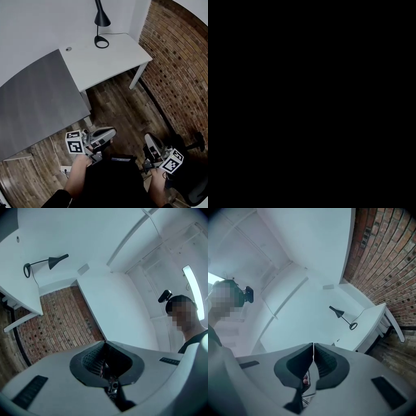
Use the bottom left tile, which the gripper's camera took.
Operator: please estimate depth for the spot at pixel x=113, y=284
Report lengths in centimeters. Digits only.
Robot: 126.8
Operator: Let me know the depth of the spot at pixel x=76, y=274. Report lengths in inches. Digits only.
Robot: 34.6
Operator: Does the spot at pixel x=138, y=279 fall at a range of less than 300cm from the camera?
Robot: Yep
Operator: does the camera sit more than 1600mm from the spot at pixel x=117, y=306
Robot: Nope
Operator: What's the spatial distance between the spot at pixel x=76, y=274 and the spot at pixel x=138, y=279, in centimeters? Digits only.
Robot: 165.1
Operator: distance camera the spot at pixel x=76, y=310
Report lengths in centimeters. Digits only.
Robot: 93.0
